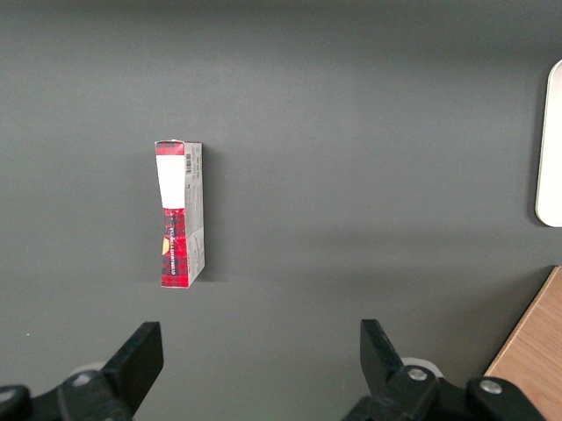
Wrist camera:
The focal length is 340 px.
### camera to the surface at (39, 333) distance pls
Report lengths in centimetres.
58.6

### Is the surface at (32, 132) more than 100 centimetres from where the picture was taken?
No.

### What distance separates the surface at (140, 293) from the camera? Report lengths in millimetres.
571

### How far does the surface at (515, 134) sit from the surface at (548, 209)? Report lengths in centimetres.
13.3

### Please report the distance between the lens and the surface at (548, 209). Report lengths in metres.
0.539

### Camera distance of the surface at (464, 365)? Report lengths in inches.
23.9

